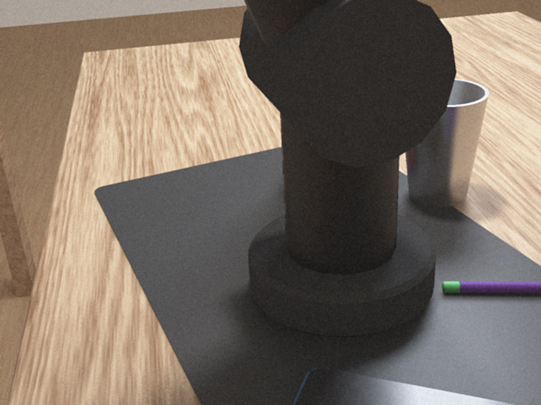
the cup located at [448, 149] distance from viewpoint:
632 millimetres
distance from the spot at [412, 263] to the cup located at [448, 149]:
153 millimetres
farther item, the spot at [453, 289] vs the spot at [429, 82]:
the spot at [453, 289]
the spot at [352, 237] camera distance:
498 millimetres
